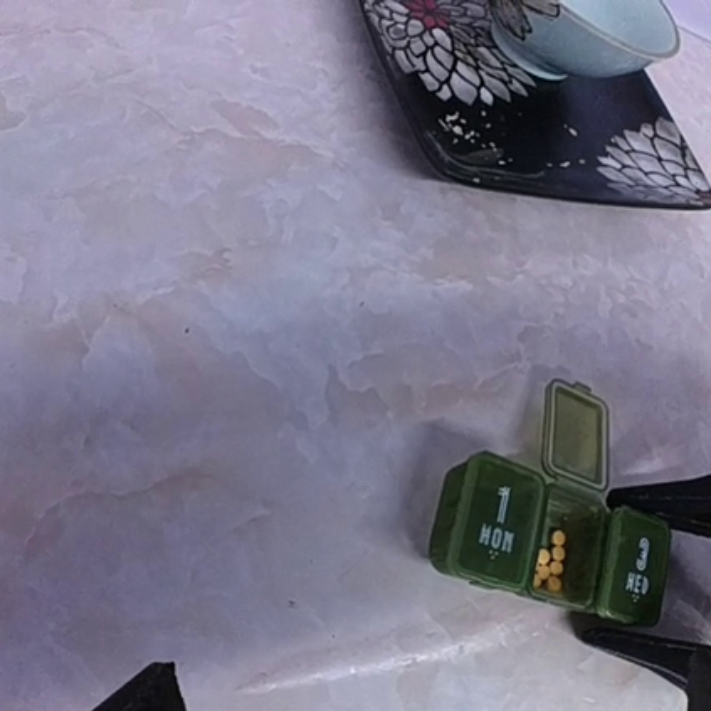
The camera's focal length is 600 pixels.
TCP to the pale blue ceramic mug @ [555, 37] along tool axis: 22.7 cm
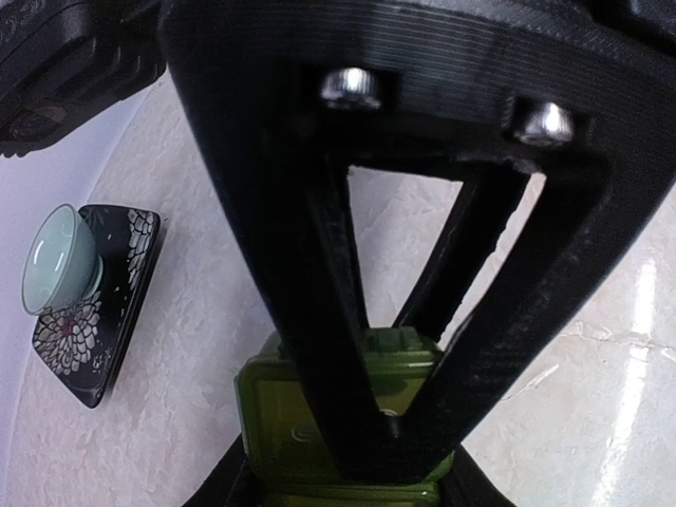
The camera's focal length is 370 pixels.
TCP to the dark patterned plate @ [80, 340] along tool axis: 18.7 cm
